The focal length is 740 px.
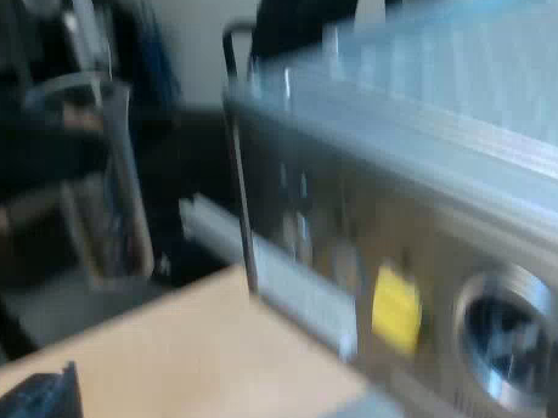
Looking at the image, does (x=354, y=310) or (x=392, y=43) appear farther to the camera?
(x=392, y=43)

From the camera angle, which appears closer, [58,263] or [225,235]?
[225,235]

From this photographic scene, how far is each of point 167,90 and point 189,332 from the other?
1894 mm

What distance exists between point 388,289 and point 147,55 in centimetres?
234.2

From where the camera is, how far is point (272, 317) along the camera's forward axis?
0.719m

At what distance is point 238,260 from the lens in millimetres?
790

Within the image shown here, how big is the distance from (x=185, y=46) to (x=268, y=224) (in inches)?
82.32

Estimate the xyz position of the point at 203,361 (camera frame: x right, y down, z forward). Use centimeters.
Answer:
(-6.9, 13.9, 67.3)

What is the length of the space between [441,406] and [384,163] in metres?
0.088

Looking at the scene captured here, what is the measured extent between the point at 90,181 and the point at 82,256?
0.060 metres

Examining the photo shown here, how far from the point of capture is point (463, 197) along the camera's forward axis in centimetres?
22.0

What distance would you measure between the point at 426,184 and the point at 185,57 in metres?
2.196

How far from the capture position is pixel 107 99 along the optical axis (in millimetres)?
405

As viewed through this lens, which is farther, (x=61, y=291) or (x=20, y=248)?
(x=61, y=291)

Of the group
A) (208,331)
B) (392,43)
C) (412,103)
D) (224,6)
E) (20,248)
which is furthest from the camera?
(224,6)

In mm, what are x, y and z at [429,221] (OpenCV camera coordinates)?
(48, 4, 233)

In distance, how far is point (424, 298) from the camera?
24.5cm

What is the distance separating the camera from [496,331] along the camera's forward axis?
0.227 metres

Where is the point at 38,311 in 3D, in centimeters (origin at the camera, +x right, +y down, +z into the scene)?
(-65.3, 28.1, 204.5)

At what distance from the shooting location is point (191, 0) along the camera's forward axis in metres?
2.194

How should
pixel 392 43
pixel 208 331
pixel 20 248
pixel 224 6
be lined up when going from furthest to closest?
pixel 224 6 → pixel 20 248 → pixel 208 331 → pixel 392 43

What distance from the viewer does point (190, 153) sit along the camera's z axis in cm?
121.7

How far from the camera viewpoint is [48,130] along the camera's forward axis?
36.7cm
